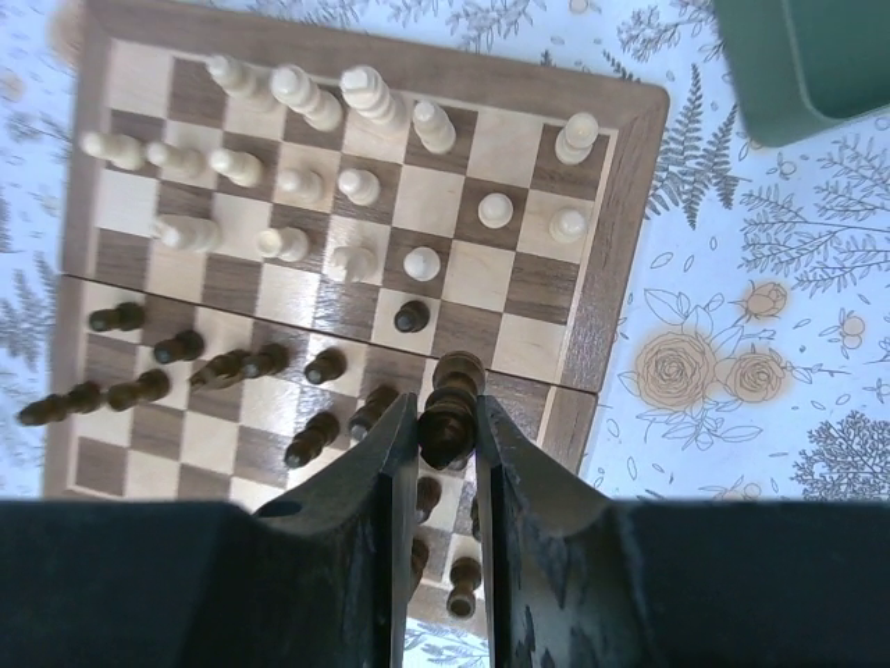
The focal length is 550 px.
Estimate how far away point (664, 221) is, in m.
0.273
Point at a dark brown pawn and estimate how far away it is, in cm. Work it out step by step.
Position in the image: (187, 347)
Endpoints: (155, 356), (204, 340)
Size in pixels = √((204 − 155)² + (356 − 340)²) = 52 px
Actual size ≈ 2.6 cm
Depth = focal length × actual size / size in pixels = 550 × 2.6 / 52 = 27.5 cm
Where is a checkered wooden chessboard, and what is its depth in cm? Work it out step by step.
Position in the image: (520, 299)
Endpoints: (64, 243), (622, 295)
Size in pixels = √((622 − 64)² + (295 − 243)²) = 560 px
Actual size ≈ 28.8 cm
Depth = focal length × actual size / size in pixels = 550 × 28.8 / 560 = 28.3 cm
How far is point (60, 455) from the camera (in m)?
0.304
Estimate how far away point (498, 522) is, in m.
0.089
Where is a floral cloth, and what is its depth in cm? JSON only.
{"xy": [746, 390], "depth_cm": 28.0}
